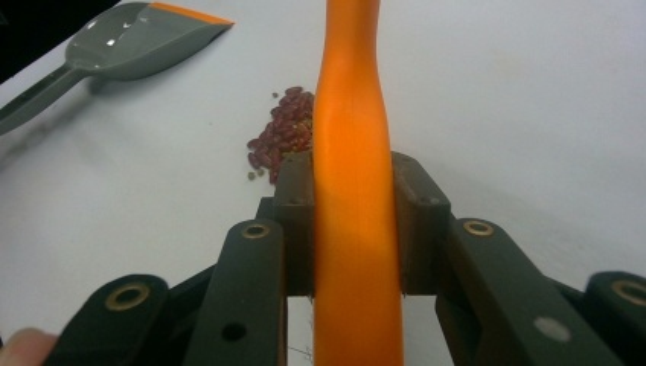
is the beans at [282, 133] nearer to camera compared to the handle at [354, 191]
no

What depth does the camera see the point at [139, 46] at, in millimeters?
402 mm

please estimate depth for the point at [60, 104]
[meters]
0.382 m

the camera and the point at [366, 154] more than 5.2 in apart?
no

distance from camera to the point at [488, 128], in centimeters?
21.3 cm

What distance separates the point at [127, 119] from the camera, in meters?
0.328 m

